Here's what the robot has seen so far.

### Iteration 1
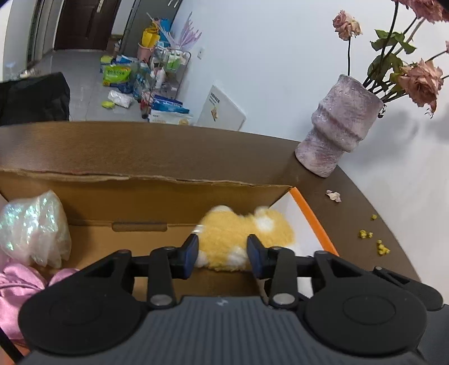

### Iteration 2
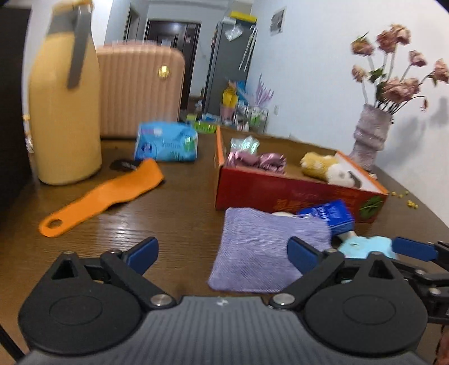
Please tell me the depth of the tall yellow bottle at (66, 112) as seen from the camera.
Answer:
0.24 m
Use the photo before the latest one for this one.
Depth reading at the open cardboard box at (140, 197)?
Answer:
0.18 m
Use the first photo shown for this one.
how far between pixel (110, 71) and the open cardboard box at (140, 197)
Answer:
2.42 m
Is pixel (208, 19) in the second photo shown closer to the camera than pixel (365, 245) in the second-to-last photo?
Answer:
no
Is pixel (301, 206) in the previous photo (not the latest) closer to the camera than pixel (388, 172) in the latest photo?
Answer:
yes
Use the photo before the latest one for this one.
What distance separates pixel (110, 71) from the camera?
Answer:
1.84 m
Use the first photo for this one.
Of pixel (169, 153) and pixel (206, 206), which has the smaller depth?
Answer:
pixel (206, 206)
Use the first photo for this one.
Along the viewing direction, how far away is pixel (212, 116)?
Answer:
1.24 m
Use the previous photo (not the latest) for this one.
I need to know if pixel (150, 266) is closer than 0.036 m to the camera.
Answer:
no
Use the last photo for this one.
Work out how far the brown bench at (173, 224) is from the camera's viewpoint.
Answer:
0.26 m
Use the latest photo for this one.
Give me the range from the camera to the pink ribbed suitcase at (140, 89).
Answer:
0.43 m
